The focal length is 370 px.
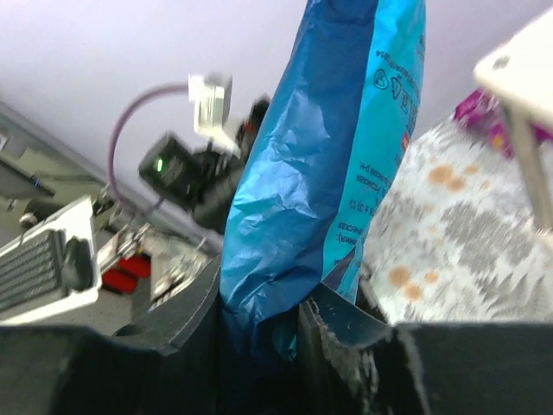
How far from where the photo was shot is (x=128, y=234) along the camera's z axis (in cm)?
83.7

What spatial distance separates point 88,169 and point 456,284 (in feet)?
2.27

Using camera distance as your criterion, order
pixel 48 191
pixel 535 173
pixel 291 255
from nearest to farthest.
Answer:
pixel 291 255, pixel 535 173, pixel 48 191

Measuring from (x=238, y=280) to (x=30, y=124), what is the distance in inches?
28.85

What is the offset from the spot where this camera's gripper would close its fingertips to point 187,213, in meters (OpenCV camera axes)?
(-0.098, -0.012, 0.286)

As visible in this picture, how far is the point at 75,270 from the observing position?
0.66 m

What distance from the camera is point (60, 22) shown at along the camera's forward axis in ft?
1.89

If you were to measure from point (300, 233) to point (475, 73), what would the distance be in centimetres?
34.3

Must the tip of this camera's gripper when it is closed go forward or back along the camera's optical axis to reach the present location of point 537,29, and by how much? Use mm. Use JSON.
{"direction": "forward", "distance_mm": 189}

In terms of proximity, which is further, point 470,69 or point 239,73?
point 470,69

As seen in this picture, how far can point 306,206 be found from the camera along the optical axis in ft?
0.30

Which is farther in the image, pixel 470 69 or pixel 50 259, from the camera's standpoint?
pixel 470 69

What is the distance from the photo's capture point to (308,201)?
0.303 feet

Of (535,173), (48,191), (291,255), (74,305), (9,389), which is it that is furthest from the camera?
(48,191)

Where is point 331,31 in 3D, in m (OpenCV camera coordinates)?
(0.015, -0.048, 0.103)

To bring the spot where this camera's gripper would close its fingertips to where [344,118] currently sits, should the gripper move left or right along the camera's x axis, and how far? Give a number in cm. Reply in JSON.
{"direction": "right", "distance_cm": 2.5}

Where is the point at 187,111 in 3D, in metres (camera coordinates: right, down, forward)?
(-0.169, -0.183, 0.704)

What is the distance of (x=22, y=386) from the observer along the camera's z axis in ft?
0.10

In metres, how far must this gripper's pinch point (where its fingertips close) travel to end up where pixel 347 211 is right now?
0.06

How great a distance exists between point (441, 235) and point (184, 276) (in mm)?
685

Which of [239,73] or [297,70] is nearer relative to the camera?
[297,70]

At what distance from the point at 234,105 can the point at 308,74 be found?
65.5cm

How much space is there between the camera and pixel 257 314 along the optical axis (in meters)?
0.09

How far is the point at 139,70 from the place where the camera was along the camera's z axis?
64.7 cm

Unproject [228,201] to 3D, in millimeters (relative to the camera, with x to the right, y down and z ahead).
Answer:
(-53, -6, 411)

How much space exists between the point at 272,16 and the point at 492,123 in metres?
0.42

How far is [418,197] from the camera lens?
0.74 m
